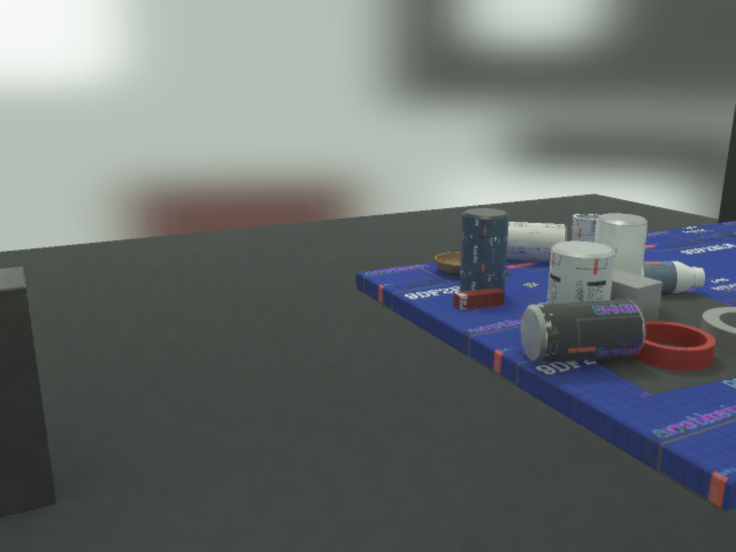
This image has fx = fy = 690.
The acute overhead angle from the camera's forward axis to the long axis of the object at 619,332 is 80 degrees.
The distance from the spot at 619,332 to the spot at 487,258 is 10.3 in.
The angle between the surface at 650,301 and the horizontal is 90 degrees.
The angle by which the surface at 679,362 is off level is 90 degrees.
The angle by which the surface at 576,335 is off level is 75 degrees.
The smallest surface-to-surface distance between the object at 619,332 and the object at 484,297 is 6.1 in.
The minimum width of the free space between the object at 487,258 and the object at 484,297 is 0.3 in.
